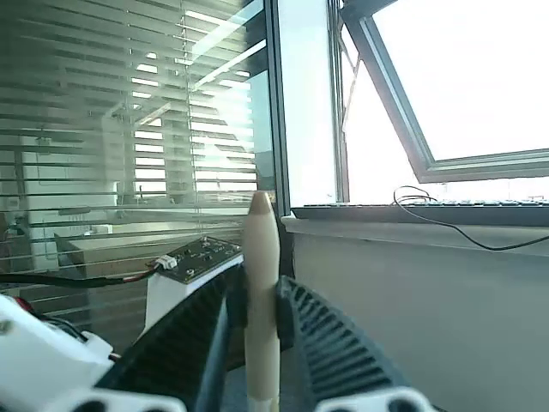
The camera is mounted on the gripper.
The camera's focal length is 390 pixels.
From the lens, the spot at (431, 296) is about 548 mm away.
From the lens, the spot at (372, 190) is about 977 mm away.
From the lens, the spot at (496, 132) is about 891 mm away.
From the lens, the spot at (505, 71) is about 835 mm away.
From the lens, the spot at (7, 124) is about 589 mm away.
From the lens, the spot at (437, 222) is about 489 mm away.
